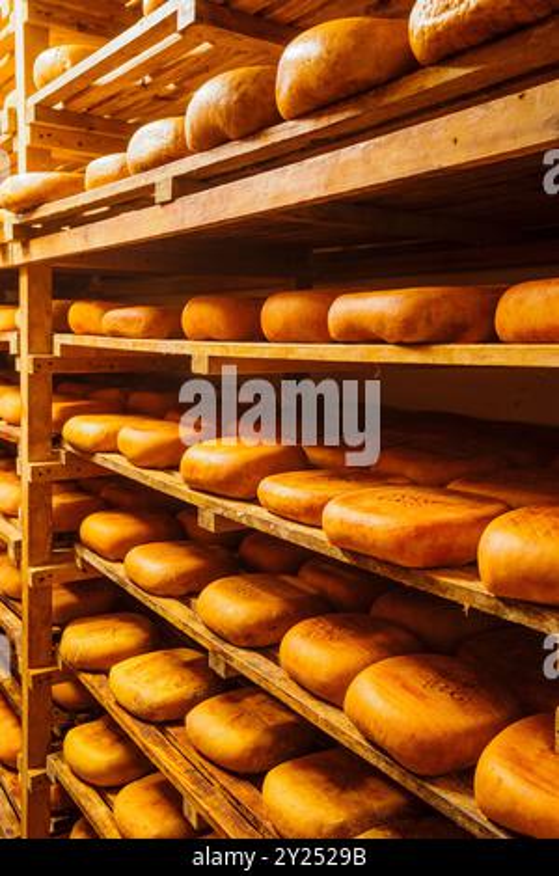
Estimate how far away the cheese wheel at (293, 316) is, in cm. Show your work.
Edge pixels: (260, 316), (328, 316)
Real span: about 14.8 cm
Span in the image = 328 - 260 = 68 px
Focal length: about 820 px
Distance from the camera = focal length * real span / span in the image = 820 * 14.8 / 68 = 178.5 cm
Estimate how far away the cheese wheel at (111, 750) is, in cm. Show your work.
Edge pixels: (73, 726), (128, 783)
Real span: about 25.5 cm
Span in the image = sqrt((128 - 73)^2 + (783 - 726)^2) = 79 px
Distance from the camera = focal length * real span / span in the image = 820 * 25.5 / 79 = 264.7 cm
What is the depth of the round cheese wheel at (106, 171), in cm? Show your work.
Edge pixels: (84, 177), (127, 163)
Real span: about 12.0 cm
Span in the image = sqrt((127 - 84)^2 + (177 - 163)^2) = 45 px
Distance from the camera = focal length * real span / span in the image = 820 * 12.0 / 45 = 218.7 cm
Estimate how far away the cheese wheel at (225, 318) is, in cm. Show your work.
Edge pixels: (180, 318), (259, 318)
Real span: about 19.7 cm
Span in the image = 259 - 180 = 79 px
Distance from the camera = focal length * real span / span in the image = 820 * 19.7 / 79 = 204.5 cm
